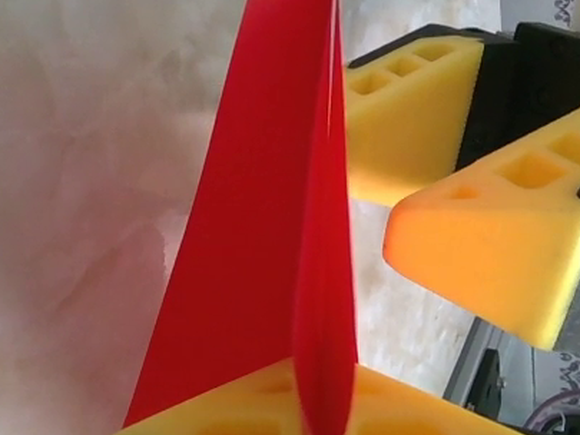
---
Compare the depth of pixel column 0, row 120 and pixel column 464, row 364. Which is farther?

Pixel column 464, row 364.

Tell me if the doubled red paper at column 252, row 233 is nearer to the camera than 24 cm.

Yes.

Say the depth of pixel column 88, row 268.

Approx. 14.0 cm.

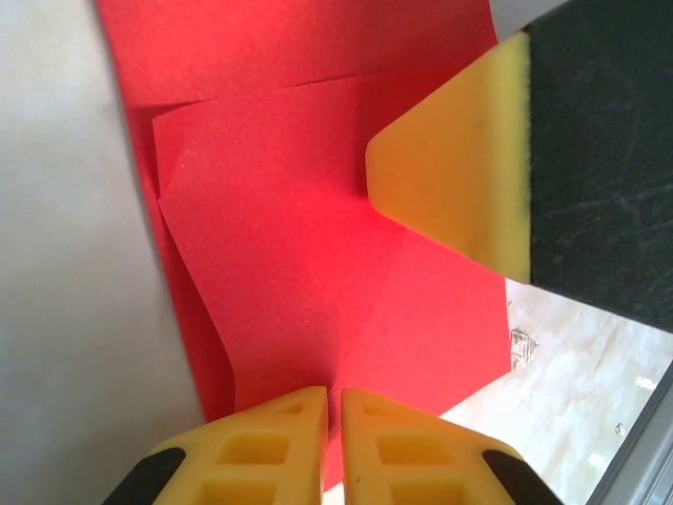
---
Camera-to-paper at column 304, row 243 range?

Approx. 8.8 cm.

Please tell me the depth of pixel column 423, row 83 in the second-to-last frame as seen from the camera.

Approx. 13.2 cm.

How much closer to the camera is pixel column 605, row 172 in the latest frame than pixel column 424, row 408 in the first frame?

2.6 cm.

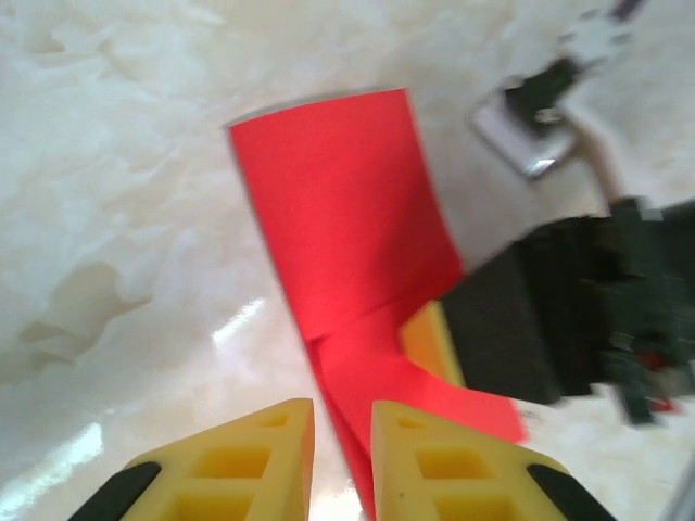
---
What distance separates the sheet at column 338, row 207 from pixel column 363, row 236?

Approx. 1.8 cm.

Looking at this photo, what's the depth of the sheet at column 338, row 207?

Approx. 20.5 cm.

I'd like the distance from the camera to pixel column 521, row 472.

Approx. 6.1 cm.

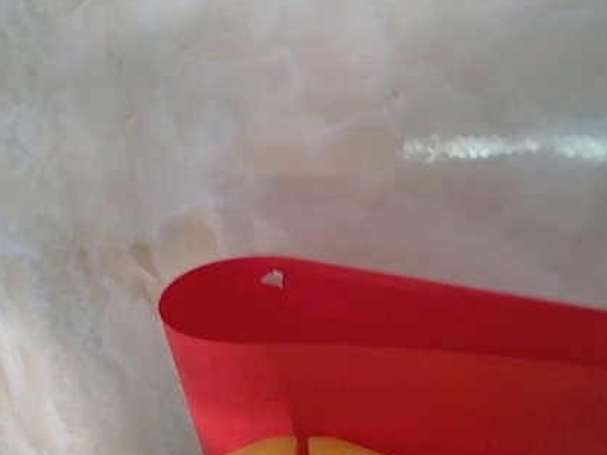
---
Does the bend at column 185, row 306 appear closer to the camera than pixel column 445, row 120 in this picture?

No.

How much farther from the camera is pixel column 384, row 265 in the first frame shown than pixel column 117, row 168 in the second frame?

23.2 cm.

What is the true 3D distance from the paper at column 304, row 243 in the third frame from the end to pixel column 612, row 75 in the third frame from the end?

Approx. 5.9 cm.

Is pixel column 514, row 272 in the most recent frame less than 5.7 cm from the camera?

No.

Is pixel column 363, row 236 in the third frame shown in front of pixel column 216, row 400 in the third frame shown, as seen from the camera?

No.

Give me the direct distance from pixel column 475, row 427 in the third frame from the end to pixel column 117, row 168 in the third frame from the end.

Approx. 12.2 cm.

